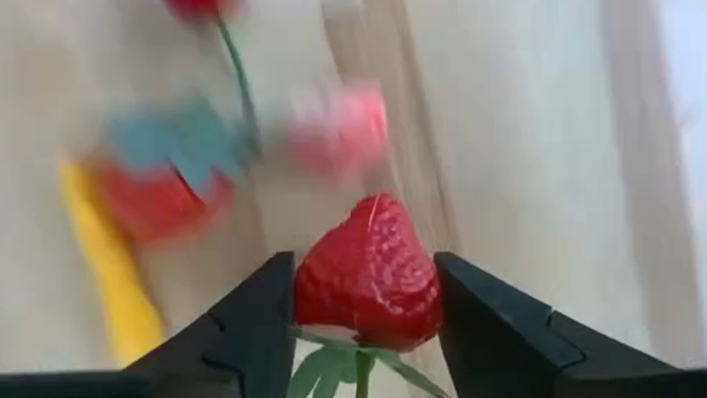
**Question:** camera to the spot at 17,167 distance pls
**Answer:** 13.3 centimetres

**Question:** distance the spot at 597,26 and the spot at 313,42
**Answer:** 8.6 centimetres

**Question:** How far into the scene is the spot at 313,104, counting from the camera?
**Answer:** 12.2 centimetres

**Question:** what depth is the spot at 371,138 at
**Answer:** 12.3 centimetres

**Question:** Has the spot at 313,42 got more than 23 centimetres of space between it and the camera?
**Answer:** no

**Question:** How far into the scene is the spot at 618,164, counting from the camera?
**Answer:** 14.8 centimetres

